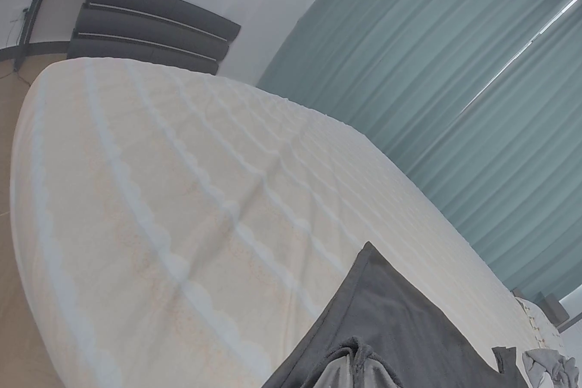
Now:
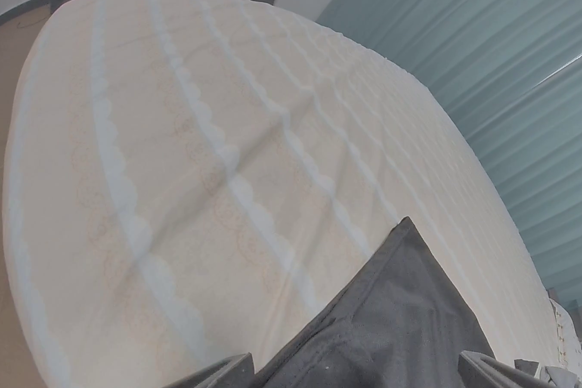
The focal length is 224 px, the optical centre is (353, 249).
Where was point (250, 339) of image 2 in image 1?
[274, 337]
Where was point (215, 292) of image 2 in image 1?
[242, 305]
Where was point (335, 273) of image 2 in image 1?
[324, 287]
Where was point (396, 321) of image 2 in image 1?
[378, 317]
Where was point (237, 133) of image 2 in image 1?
[232, 191]
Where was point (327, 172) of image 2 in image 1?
[302, 216]
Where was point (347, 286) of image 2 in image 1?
[335, 295]
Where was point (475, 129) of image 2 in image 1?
[413, 162]
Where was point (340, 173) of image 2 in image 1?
[311, 216]
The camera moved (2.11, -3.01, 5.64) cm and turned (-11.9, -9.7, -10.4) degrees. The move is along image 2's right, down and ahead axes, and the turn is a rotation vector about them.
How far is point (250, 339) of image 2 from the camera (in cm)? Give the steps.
Match in image 1: (274, 337)
Lens distortion: too large to triangulate
Depth by eye ≈ 11.9 cm
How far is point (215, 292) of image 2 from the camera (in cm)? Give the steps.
Match in image 1: (242, 305)
Lens distortion: too large to triangulate
Depth by eye ≈ 11.6 cm
